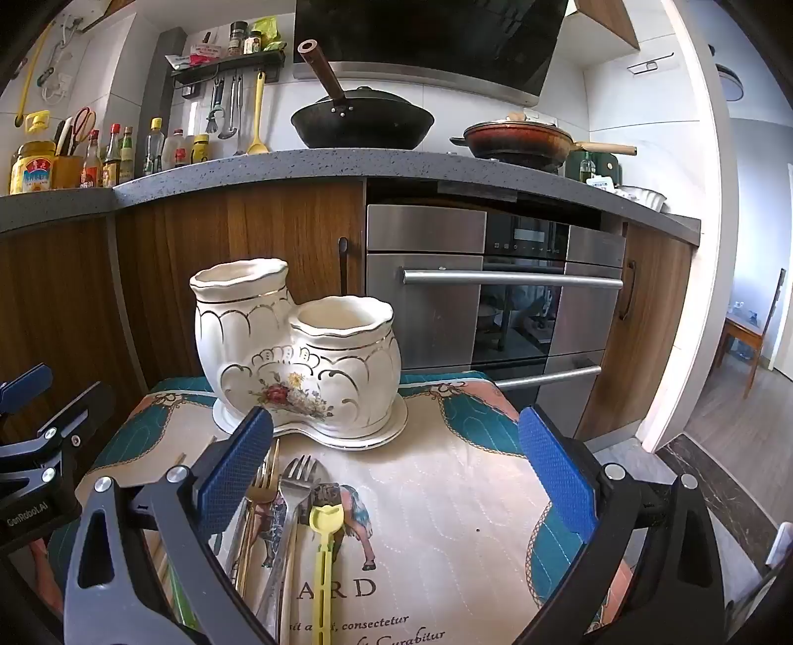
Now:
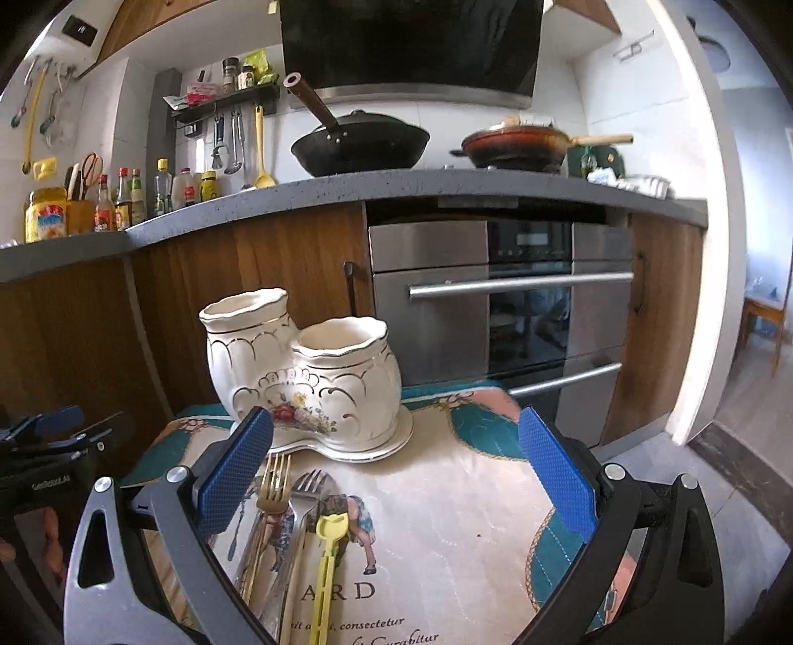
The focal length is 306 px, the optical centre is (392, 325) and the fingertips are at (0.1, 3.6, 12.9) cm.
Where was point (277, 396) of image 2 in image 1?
[270, 375]
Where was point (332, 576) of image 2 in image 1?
[331, 573]
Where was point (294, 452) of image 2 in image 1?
[283, 435]
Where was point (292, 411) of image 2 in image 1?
[285, 392]
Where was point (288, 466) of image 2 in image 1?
[276, 450]
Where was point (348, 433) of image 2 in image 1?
[345, 419]
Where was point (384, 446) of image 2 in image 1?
[379, 433]
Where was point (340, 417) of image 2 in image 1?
[338, 402]
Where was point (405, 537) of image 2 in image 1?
[403, 530]
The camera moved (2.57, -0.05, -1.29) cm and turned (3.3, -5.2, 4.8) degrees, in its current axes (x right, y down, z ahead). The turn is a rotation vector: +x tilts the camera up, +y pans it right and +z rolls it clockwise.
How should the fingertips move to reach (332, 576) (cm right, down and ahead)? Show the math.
Match in image 1: (331, 573)
Lens distortion: too large to triangulate
Depth: about 14.3 cm
Right of the camera: about -3.8 cm
Down from the camera: about 16.0 cm
Offset = (right, down, depth) - fingertips = (-3.8, 16.0, 14.3) - (0.1, 3.6, 12.9) = (-3.9, 12.4, 1.4) cm
Between the fingers? no
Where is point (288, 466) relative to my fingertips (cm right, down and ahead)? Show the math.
Match in image 1: (276, 450)
Lens distortion: noticeable, but triangulation still works here
Without the rotation = (276, 450) rotated by (-3.3, 5.2, -4.8) degrees = (316, 475)
Shift in x = 316 - 288 = 28 px
Pixels from centre = 316 - 392 = -76 px
Depth = (focal length * move right - pixels from centre * move ahead) / shift = (306 * 2.57 - (-76) * (-1.29)) / 28 = (786.42 - 98.04) / 28 = 688.38 / 28 = 24.6 cm
Right of the camera: about -9.5 cm
Down from the camera: about 12.8 cm
Offset = (right, down, depth) - fingertips = (-9.5, 12.8, 24.6) - (0.1, 3.6, 12.9) = (-9.6, 9.2, 11.7) cm
Between the fingers? no
